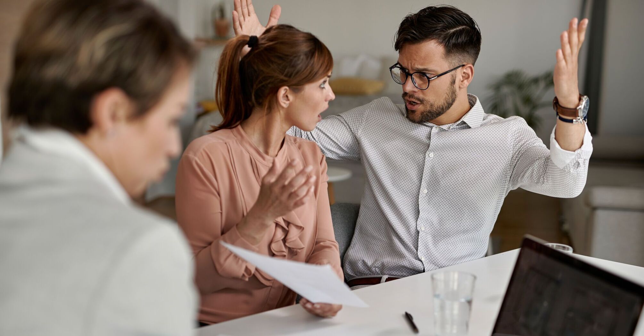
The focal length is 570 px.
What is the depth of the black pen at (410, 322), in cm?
101.0
